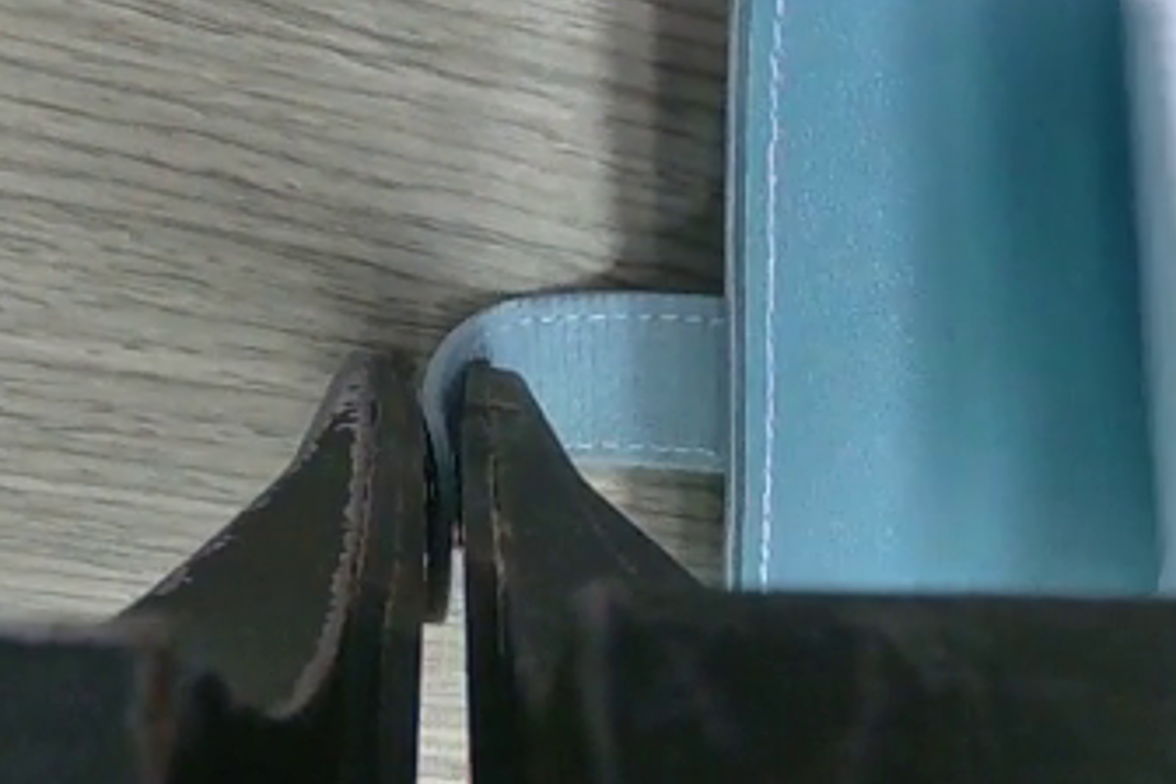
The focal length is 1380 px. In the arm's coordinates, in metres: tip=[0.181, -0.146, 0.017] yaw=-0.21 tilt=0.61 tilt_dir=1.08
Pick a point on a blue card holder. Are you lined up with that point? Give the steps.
Blue card holder: at (911, 379)
Going straight down, the gripper lands at: (428, 385)
Error right in the picture ≈ 0.051 m
Error up in the picture ≈ 0.002 m
Picture right, in the arm's axes = (cos(yaw), sin(yaw)) = (cos(-0.21), sin(-0.21)) = (0.978, -0.208)
Picture up, in the arm's axes = (-sin(yaw), cos(yaw)) = (0.208, 0.978)
Move = error right × picture right + error up × picture up = 0.051 × (0.978, -0.208) + 0.002 × (0.208, 0.978) = (0.050, -0.009) m
Target = tip + move = (0.181, -0.146) + (0.050, -0.009) = (0.231, -0.155) m
Distance to move = √(0.050² + (-0.009)²) = 0.051 m
Lined up (within 0.02 m)? 0.051 ≥ 0.02, so no
